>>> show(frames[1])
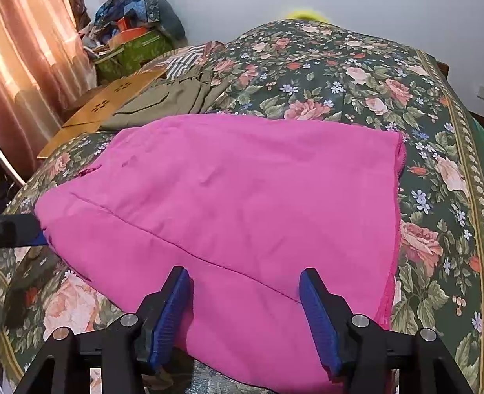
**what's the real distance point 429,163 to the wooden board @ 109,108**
~847mm

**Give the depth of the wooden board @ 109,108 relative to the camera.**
It's roughly 685mm from the lens.

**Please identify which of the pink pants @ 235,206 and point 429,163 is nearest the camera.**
Looks like the pink pants @ 235,206.

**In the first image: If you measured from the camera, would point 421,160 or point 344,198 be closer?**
That would be point 344,198.

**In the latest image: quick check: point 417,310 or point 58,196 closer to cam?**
The nearer one is point 417,310.

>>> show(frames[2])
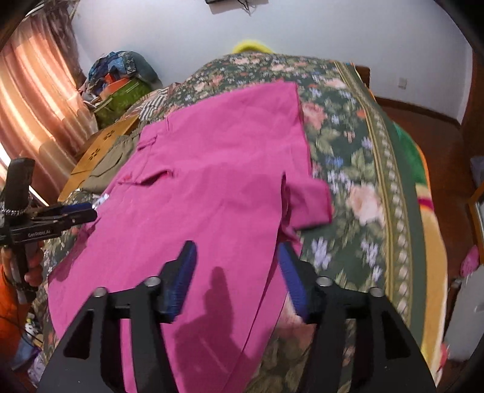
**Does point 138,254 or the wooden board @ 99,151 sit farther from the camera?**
The wooden board @ 99,151 lies farther out.

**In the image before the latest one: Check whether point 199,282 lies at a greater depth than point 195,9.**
no

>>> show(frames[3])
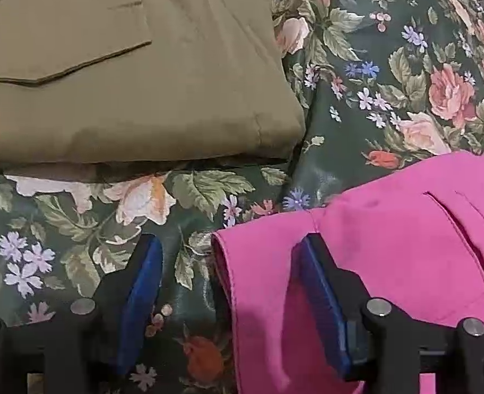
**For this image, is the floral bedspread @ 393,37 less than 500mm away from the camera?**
yes

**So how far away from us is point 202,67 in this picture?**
Around 156mm.

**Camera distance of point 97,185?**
It's 145mm away.

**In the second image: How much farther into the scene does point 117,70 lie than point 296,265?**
About 977mm further away.

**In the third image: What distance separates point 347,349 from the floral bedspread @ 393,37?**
I get 248mm.

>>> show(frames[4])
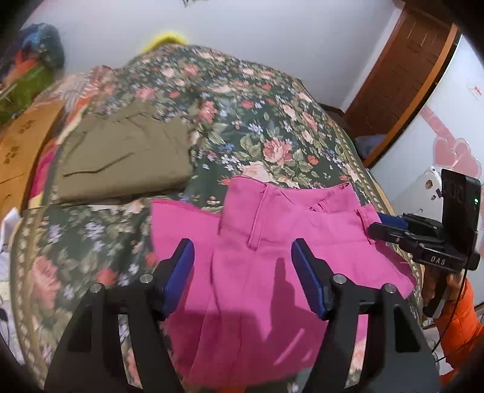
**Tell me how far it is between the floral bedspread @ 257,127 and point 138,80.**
380mm

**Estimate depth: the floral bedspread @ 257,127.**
The floral bedspread @ 257,127 sits about 331mm away.

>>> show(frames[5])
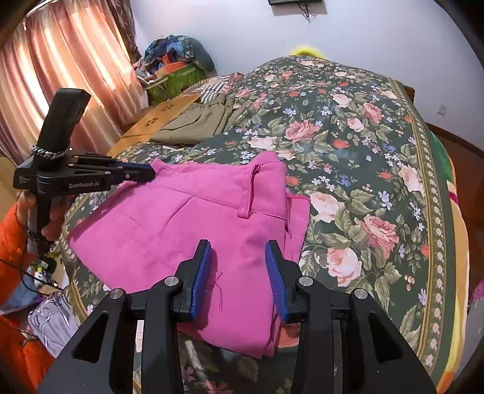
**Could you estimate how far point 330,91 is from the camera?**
Point 330,91 sits about 310mm away.

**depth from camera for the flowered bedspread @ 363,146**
The flowered bedspread @ 363,146 sits about 242mm away.

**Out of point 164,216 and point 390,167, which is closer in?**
That's point 164,216.

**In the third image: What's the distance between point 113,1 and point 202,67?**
Around 69mm.

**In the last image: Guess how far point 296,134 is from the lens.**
Approximately 304mm.

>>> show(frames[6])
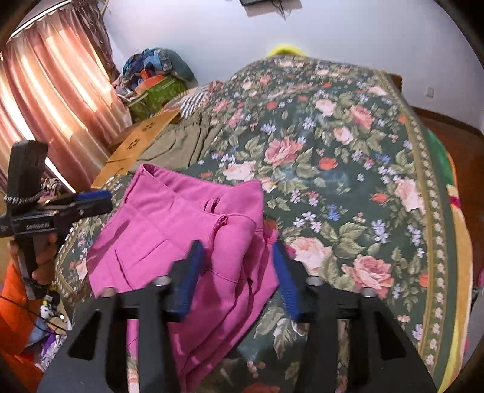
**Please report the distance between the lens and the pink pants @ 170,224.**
Its depth is about 164mm.

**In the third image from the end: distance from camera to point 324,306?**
It's roughly 60mm from the lens.

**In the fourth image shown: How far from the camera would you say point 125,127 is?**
Point 125,127 sits about 243mm away.

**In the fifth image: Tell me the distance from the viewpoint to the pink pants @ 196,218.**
153mm, roughly.

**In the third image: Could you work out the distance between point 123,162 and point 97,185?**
roughly 17mm

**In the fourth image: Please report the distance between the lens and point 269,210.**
Depth: 150mm.

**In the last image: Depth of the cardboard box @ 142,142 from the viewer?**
Roughly 723mm from the viewpoint.

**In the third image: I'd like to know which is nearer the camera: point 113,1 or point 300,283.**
That's point 300,283.

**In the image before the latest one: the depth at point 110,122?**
1288mm from the camera.

